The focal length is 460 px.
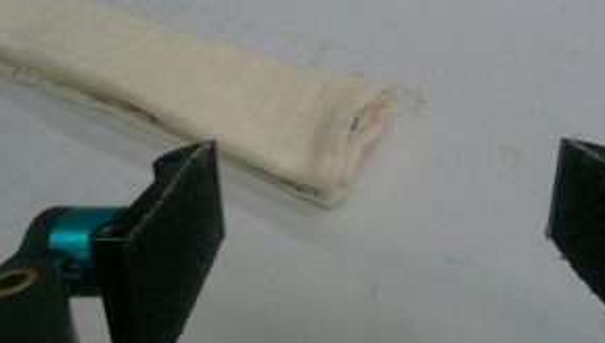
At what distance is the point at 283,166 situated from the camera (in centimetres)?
19.6

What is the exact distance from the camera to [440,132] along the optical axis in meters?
0.219

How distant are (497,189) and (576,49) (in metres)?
0.129

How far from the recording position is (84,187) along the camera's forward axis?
0.217 m

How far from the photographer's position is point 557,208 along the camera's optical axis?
96 mm

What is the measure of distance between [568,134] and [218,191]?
18.2 cm

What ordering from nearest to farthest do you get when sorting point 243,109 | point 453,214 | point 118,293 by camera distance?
point 118,293 < point 453,214 < point 243,109

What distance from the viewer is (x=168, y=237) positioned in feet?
0.265

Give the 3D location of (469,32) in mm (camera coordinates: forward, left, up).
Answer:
(276, -106, 88)

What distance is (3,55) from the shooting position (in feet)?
0.893

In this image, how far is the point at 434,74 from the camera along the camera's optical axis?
0.824ft

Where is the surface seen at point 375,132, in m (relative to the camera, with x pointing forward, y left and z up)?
(0.218, -0.036, 0.019)

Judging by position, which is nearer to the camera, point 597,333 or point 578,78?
point 597,333

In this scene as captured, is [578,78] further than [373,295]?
Yes

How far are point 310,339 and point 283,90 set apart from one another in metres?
0.120

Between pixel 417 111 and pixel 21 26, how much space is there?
25.0cm

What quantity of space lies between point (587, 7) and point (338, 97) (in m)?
0.203

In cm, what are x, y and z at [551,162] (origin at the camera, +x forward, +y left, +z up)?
(20.0, -11.5, 0.4)

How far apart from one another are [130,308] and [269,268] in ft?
0.366

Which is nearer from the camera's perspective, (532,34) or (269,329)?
(269,329)

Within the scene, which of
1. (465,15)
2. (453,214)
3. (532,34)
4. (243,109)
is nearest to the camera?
(453,214)

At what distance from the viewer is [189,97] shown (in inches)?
8.81

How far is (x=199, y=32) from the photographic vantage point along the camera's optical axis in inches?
11.92
